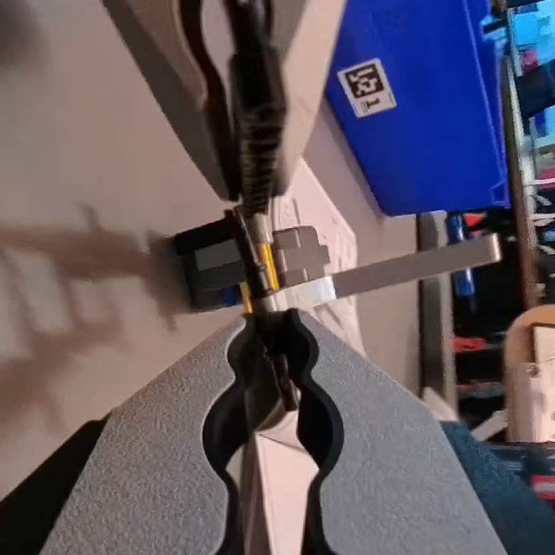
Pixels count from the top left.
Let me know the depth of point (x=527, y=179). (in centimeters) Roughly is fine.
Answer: I'd estimate 209 centimeters.
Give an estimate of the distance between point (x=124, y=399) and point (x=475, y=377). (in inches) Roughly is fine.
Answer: Estimated: 32 inches.
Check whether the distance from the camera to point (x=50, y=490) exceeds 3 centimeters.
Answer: Yes
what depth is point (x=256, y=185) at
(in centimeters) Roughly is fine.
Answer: Point (x=256, y=185) sits about 12 centimeters away.
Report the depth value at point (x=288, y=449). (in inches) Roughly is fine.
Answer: About 10 inches.
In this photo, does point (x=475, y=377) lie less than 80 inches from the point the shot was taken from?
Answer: Yes
